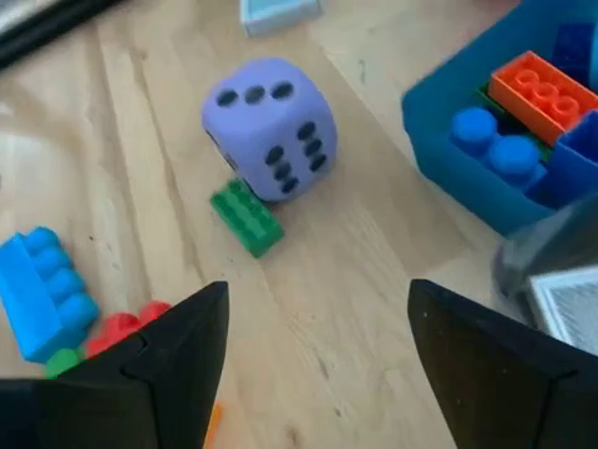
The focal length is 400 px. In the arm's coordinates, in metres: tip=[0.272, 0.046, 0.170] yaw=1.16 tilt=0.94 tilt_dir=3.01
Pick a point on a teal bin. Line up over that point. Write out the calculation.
Teal bin: at (523, 31)
Where the gripper would land: (393, 388)
Gap right in the image ≈ 0.131 m
Gap up in the image ≈ 0.227 m
Image right, in the arm's axes = (cos(yaw), sin(yaw)) = (cos(1.16), sin(1.16)) = (0.399, 0.917)
Image up, in the arm's axes = (-sin(yaw), cos(yaw)) = (-0.917, 0.399)
Move = gap right × image right + gap up × image up = 0.131 × (0.399, 0.917) + 0.227 × (-0.917, 0.399) = (-0.156, 0.211) m
New position = tip + move = (0.272, 0.046) + (-0.156, 0.211) = (0.116, 0.257) m
Length of the move = √((-0.156)² + 0.211²) = 0.262 m
Lined up before moving (within 0.02 m)? 0.262 ≥ 0.02, so no
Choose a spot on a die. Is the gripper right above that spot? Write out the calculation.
Die: at (267, 112)
Where the gripper would land: (393, 388)
Gap right in the image ≈ -0.051 m
Gap up in the image ≈ 0.169 m
Image right, in the arm's axes = (cos(yaw), sin(yaw)) = (cos(1.16), sin(1.16)) = (0.399, 0.917)
Image up, in the arm's axes = (-sin(yaw), cos(yaw)) = (-0.917, 0.399)
Move = gap right × image right + gap up × image up = -0.051 × (0.399, 0.917) + 0.169 × (-0.917, 0.399) = (-0.175, 0.021) m
New position = tip + move = (0.272, 0.046) + (-0.175, 0.021) = (0.097, 0.067) m
Length of the move = √((-0.175)² + 0.021²) = 0.176 m
Lined up (within 0.02 m)? 0.176 ≥ 0.02, so no
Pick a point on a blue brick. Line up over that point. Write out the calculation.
Blue brick: at (47, 303)
Where the gripper would land: (393, 388)
Gap right in the image ≈ -0.254 m
Gap up in the image ≈ 0.069 m
Image right, in the arm's axes = (cos(yaw), sin(yaw)) = (cos(1.16), sin(1.16)) = (0.399, 0.917)
Image up, in the arm's axes = (-sin(yaw), cos(yaw)) = (-0.917, 0.399)
Move = gap right × image right + gap up × image up = -0.254 × (0.399, 0.917) + 0.069 × (-0.917, 0.399) = (-0.165, -0.205) m
New position = tip + move = (0.272, 0.046) + (-0.165, -0.205) = (0.107, -0.159) m
Length of the move = √((-0.165)² + (-0.205)²) = 0.263 m
Lined up before moving (within 0.02 m)? 0.263 ≥ 0.02, so no
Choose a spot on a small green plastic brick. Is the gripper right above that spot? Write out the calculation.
Small green plastic brick: at (247, 217)
Where the gripper would land: (393, 388)
Gap right in the image ≈ -0.090 m
Gap up in the image ≈ 0.127 m
Image right, in the arm's axes = (cos(yaw), sin(yaw)) = (cos(1.16), sin(1.16)) = (0.399, 0.917)
Image up, in the arm's axes = (-sin(yaw), cos(yaw)) = (-0.917, 0.399)
Move = gap right × image right + gap up × image up = -0.090 × (0.399, 0.917) + 0.127 × (-0.917, 0.399) = (-0.152, -0.032) m
New position = tip + move = (0.272, 0.046) + (-0.152, -0.032) = (0.120, 0.014) m
Length of the move = √((-0.152)² + (-0.032)²) = 0.155 m
Lined up (within 0.02 m)? 0.155 ≥ 0.02, so no
